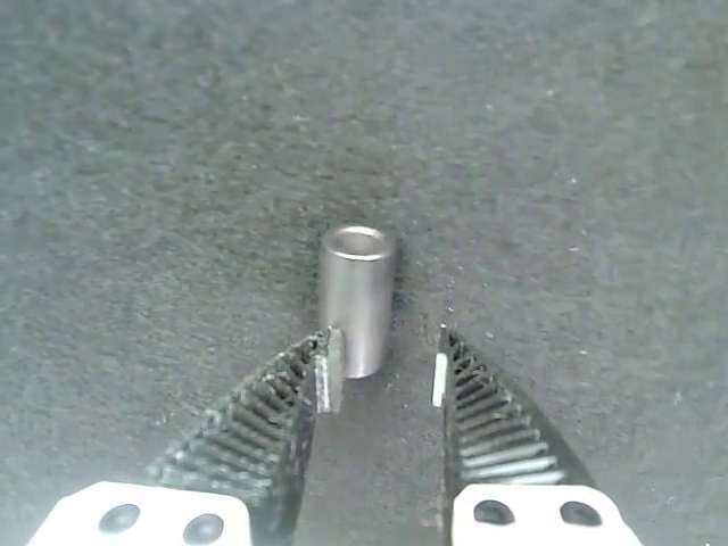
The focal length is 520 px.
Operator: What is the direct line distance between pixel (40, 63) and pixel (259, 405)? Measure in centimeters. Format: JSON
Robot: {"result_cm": 8.8}
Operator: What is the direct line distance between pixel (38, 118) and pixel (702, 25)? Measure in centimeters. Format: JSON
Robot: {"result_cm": 14.4}
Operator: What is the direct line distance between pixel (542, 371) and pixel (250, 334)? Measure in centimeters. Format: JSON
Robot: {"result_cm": 8.2}
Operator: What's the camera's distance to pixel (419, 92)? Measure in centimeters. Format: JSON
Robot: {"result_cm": 11.2}
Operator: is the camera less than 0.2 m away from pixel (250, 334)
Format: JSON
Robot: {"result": true}
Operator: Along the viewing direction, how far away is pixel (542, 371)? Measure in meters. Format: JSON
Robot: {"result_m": 0.146}
